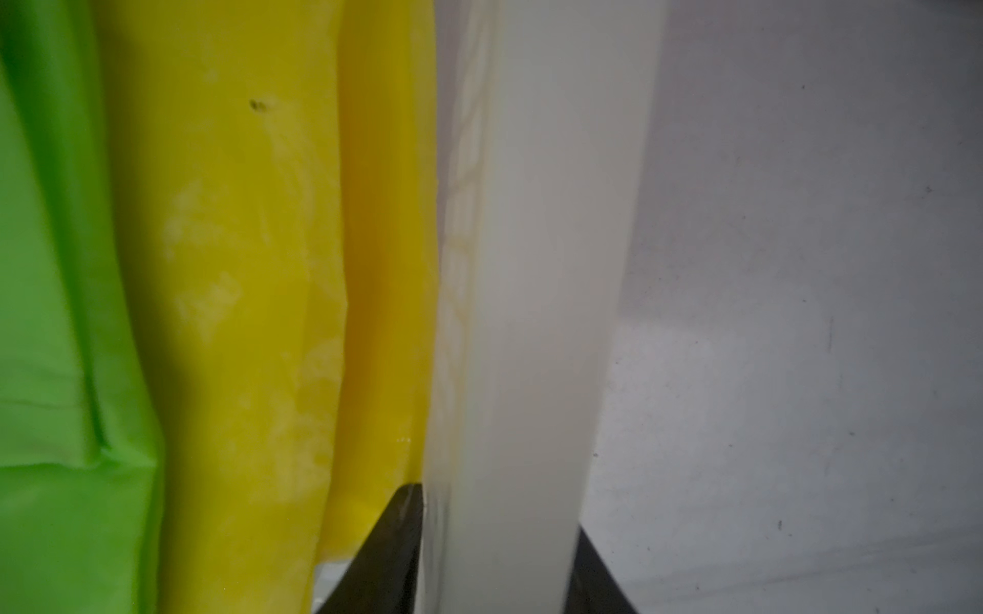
> How far does the hand need to go straight ahead to be even with the fabric located at [80, 438]?
approx. 12 millimetres
> sideways move needed to align with the fabric located at [80, 438]?
left by 121 millimetres
